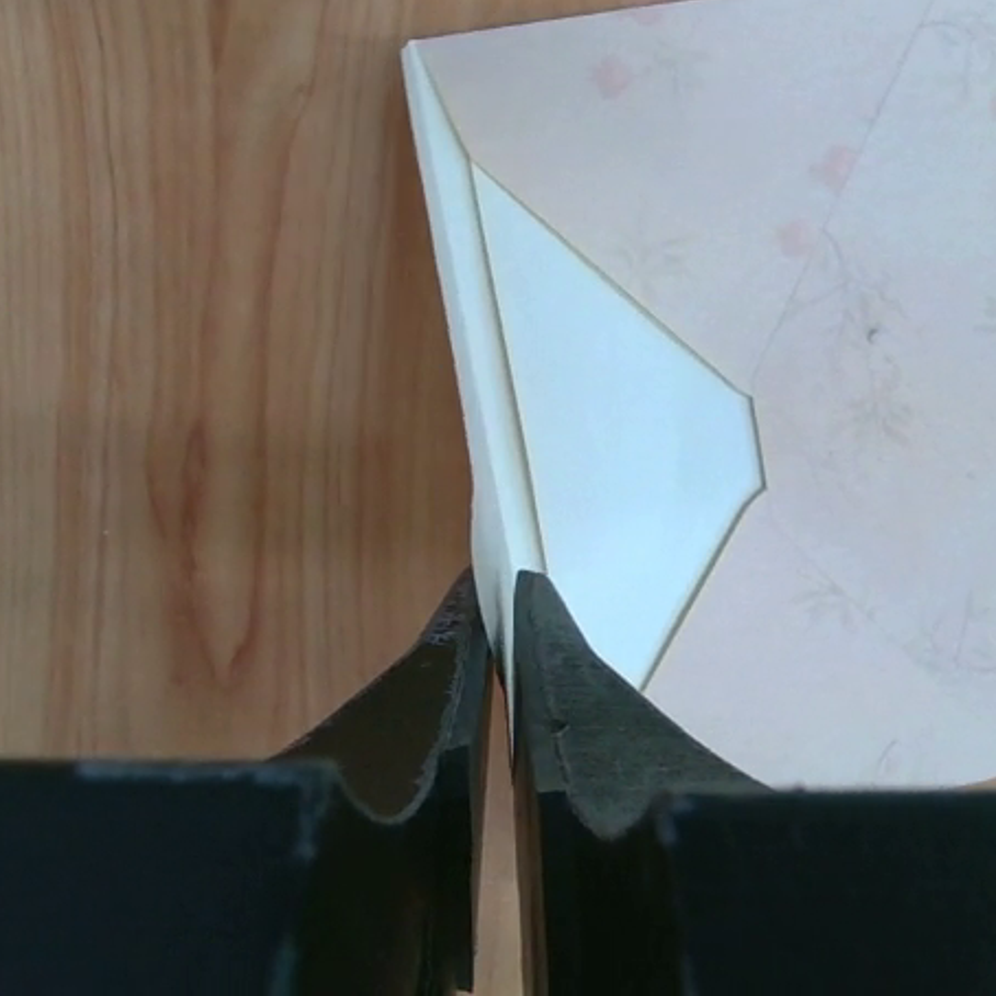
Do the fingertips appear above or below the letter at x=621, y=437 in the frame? Below
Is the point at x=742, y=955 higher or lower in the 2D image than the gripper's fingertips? Lower
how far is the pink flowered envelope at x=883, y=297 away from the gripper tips About 0.094 metres
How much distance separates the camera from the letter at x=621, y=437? About 0.177 metres
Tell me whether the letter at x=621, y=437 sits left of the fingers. No
